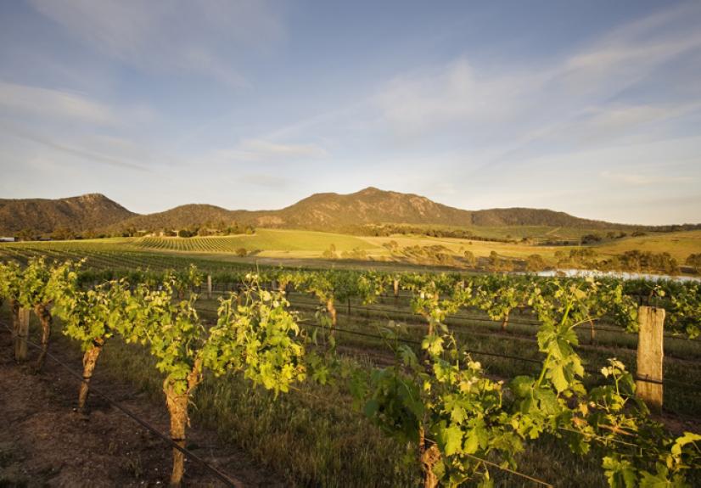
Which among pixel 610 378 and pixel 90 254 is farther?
pixel 90 254

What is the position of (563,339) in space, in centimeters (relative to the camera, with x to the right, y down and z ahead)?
(179, 81, 286)

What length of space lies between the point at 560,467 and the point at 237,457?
538cm

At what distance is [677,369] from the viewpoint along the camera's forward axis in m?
10.6

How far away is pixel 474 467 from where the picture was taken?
3.32 metres

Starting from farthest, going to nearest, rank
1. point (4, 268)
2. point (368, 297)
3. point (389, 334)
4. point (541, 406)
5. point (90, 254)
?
point (90, 254)
point (368, 297)
point (4, 268)
point (389, 334)
point (541, 406)

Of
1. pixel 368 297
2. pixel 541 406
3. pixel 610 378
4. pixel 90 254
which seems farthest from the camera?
pixel 90 254

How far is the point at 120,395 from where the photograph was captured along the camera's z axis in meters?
8.54

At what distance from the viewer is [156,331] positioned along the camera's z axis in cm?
622

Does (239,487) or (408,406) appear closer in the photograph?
(408,406)

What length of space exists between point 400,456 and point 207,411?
429 centimetres

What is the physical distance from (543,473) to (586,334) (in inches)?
543

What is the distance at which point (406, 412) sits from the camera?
3258mm

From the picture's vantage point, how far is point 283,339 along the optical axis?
4.75 m

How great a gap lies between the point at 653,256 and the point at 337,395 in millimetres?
83454

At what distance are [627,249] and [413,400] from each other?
9625 cm

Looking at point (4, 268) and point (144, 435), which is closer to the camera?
point (144, 435)

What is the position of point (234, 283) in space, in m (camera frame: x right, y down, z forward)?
(-13.35, 4.60, 39.19)

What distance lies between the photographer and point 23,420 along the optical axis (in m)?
6.91

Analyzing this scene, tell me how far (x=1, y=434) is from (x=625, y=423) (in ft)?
32.5

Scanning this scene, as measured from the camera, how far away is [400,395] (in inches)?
120

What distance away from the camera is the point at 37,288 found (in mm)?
10742

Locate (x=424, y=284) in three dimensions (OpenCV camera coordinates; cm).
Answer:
(552, 303, 2527)
